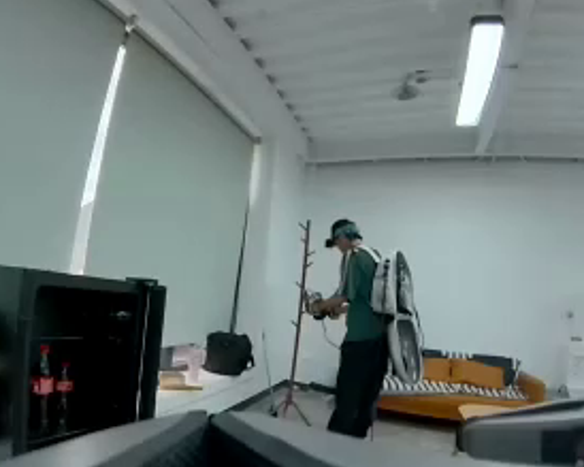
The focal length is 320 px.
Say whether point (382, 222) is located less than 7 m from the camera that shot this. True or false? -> true
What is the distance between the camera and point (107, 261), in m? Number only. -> 1.476
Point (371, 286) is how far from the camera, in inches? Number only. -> 81.2
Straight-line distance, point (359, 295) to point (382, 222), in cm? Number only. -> 182.9
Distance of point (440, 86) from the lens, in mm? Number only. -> 2699
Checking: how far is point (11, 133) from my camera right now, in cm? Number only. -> 96.8
